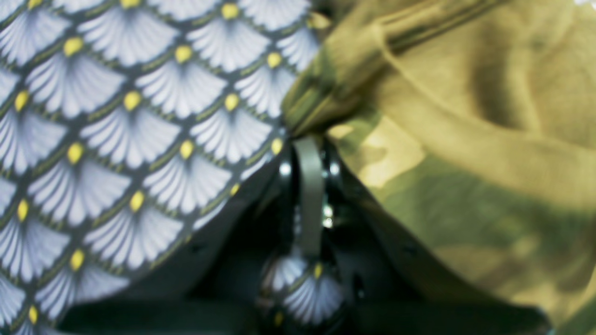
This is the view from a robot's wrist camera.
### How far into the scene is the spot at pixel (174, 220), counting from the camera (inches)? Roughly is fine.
About 5 in.

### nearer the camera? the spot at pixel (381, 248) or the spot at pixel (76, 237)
The spot at pixel (381, 248).

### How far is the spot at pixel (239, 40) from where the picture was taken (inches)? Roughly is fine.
About 5 in.

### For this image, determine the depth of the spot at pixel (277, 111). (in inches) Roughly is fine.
About 5 in.

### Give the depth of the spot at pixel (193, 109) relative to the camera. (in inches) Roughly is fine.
About 5 in.

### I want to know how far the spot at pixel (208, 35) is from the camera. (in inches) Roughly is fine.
About 5 in.

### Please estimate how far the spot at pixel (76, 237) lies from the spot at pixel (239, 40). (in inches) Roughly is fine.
About 5 in.

